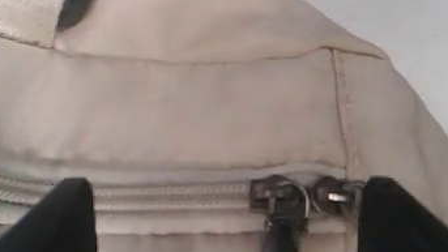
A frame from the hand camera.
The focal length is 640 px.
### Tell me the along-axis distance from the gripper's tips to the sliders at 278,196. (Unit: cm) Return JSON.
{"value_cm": 3.0}

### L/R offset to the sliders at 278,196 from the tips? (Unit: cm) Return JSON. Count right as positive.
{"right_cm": 1.2}

